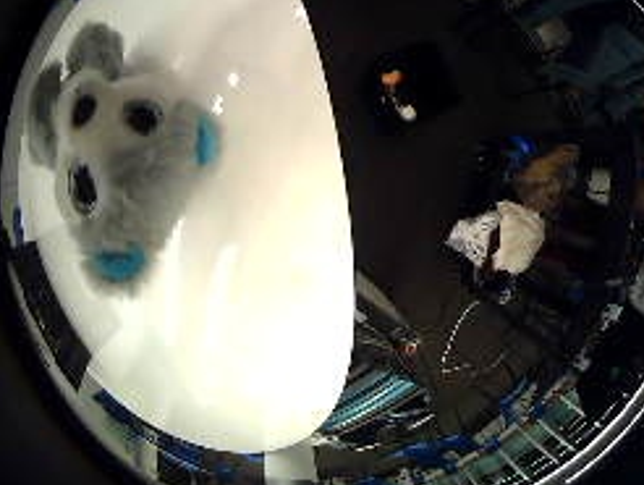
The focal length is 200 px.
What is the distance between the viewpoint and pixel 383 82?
1.703 ft

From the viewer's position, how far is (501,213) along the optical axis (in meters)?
0.61

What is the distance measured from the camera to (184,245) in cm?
11.7

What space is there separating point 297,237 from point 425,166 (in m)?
0.93

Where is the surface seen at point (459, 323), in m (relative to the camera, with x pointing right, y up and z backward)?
(0.984, -0.675, -1.235)

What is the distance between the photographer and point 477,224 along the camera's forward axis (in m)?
0.68

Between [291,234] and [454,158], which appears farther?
[454,158]

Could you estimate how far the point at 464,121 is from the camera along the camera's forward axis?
2.355ft

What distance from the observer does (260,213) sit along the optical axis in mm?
110

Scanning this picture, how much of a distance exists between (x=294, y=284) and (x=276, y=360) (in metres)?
0.08

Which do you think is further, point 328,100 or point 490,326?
point 490,326

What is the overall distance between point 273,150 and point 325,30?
1031mm

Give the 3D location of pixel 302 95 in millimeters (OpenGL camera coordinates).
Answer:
(-14, 77, -86)

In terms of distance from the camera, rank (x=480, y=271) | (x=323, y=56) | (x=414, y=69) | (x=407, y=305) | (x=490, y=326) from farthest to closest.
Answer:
1. (x=490, y=326)
2. (x=407, y=305)
3. (x=480, y=271)
4. (x=323, y=56)
5. (x=414, y=69)

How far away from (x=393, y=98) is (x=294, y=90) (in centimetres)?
66.9

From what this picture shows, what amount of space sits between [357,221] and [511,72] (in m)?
1.51

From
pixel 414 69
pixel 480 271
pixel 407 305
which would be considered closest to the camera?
pixel 414 69

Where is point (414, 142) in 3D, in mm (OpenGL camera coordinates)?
(433, 456, -766)

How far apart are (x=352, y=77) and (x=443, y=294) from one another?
52.42 inches

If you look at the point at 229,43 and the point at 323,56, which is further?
the point at 323,56

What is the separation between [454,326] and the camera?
4.022ft

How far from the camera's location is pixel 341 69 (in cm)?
64.5

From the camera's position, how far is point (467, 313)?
120.3 cm
